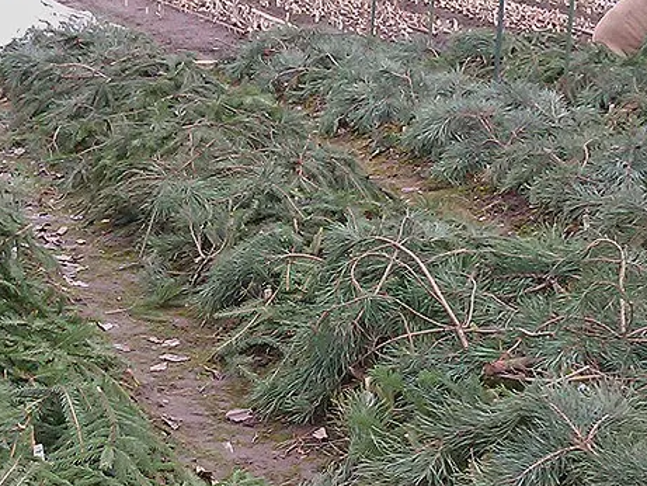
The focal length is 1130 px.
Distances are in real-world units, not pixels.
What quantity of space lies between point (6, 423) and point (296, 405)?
4.29ft

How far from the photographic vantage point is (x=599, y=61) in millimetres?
10102

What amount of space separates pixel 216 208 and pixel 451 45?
574 cm

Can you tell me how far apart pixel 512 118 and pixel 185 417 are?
13.2 ft

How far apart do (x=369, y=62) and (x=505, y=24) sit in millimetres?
5127

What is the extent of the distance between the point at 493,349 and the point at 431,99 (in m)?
4.92

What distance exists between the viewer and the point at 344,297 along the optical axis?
4.72 m

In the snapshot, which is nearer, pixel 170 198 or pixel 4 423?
pixel 4 423

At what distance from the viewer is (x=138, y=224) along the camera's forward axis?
672 cm

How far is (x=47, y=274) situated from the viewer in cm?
569

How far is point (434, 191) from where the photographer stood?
773 cm

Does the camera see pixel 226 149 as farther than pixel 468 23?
No

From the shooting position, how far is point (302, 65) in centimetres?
1069

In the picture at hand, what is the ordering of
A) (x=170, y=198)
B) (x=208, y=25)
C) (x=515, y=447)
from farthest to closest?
(x=208, y=25), (x=170, y=198), (x=515, y=447)

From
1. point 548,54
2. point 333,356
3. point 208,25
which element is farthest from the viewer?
point 208,25

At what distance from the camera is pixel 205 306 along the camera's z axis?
18.2 ft

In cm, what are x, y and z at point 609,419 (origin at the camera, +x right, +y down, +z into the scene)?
(89, 55, 349)

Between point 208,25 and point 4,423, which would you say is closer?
point 4,423

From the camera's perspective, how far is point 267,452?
4347 millimetres

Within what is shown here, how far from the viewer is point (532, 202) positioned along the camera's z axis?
6.80 meters

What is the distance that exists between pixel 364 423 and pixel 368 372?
339 millimetres

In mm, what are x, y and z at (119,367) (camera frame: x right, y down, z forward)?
(-849, 519, 4749)

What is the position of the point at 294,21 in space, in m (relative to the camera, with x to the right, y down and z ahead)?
(-0.38, -2.85, 14.71)
